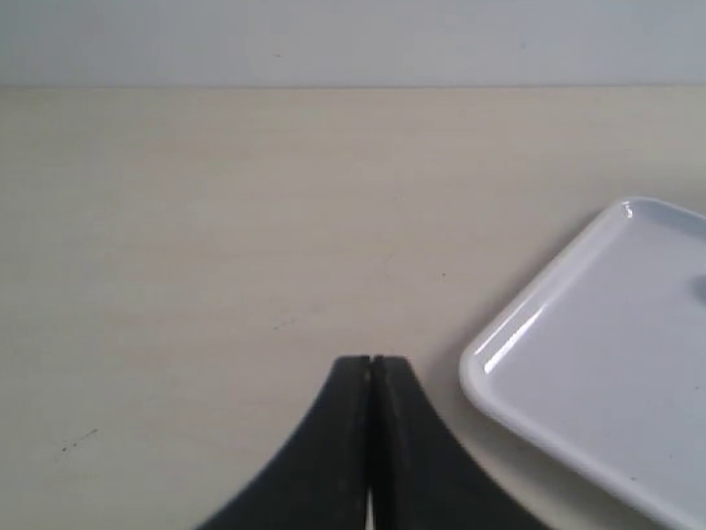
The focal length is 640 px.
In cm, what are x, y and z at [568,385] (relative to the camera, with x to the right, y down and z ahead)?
(11.6, 6.5, 34.7)

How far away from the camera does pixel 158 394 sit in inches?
13.50

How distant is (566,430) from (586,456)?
19 millimetres

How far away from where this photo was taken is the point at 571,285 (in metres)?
0.412

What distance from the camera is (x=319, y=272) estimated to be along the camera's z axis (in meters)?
0.423

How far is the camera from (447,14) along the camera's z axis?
626 millimetres

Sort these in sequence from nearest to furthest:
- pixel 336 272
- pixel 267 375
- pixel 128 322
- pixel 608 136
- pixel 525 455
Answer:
pixel 525 455 < pixel 267 375 < pixel 128 322 < pixel 336 272 < pixel 608 136

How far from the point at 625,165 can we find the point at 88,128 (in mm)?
478

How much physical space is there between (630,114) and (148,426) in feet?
1.747

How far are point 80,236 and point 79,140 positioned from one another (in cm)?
15.4

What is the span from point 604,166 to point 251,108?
13.17 inches

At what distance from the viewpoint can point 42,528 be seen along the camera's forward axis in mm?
286

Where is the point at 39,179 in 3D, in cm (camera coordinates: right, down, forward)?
(-24.8, -6.8, 51.3)

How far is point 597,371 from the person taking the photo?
13.97 inches

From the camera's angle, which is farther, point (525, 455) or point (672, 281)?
point (672, 281)

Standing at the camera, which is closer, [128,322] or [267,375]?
[267,375]

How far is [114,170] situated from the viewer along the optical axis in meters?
0.527

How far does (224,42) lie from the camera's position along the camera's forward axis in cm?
63.4

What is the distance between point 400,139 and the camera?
577 mm

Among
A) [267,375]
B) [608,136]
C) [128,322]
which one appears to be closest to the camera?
[267,375]

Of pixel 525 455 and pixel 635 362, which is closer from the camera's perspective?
pixel 525 455

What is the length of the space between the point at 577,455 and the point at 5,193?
442mm

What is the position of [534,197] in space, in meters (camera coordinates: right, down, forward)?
(0.144, -0.053, 0.500)
